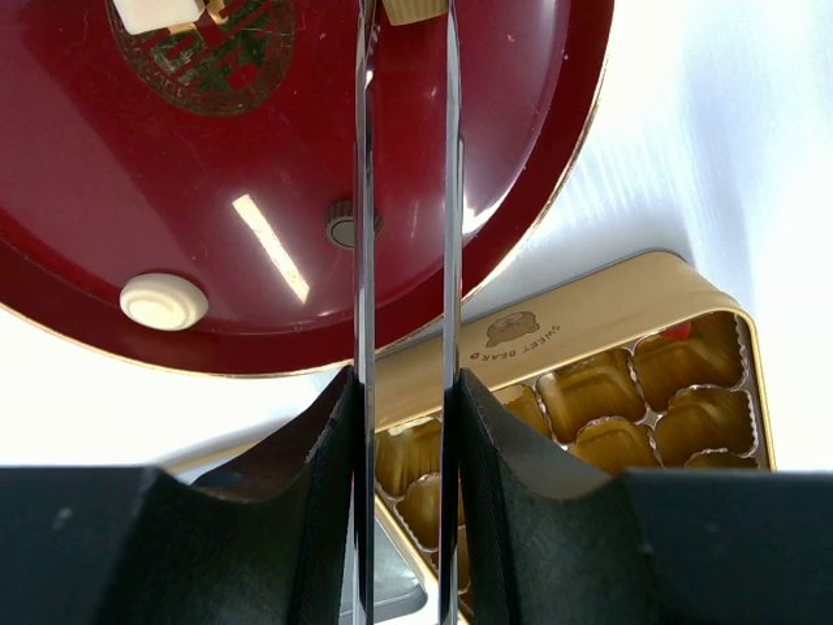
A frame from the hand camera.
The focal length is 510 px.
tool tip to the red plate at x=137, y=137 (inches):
6.3
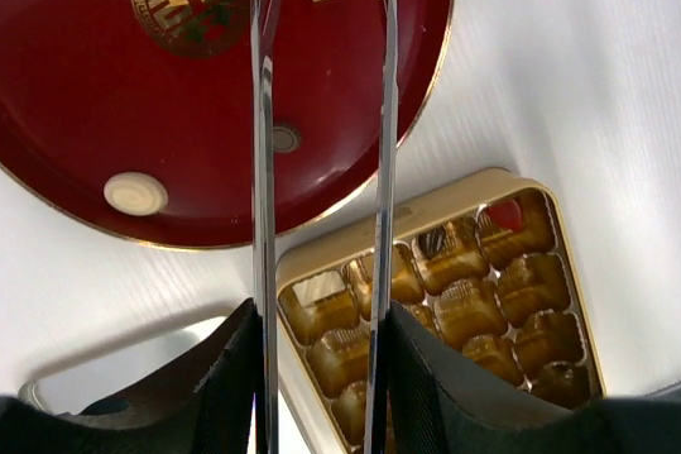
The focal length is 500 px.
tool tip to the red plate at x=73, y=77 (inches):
9.8
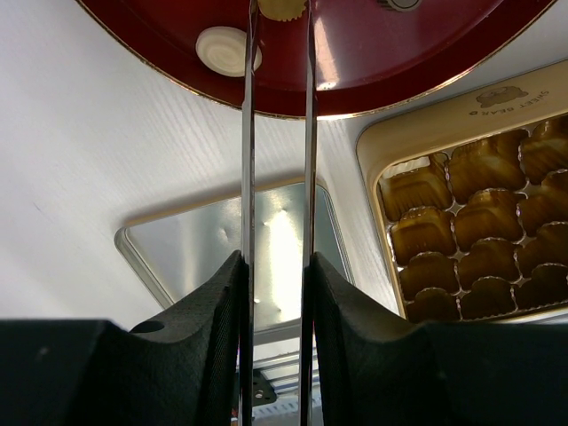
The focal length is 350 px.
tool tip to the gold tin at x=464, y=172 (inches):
6.2
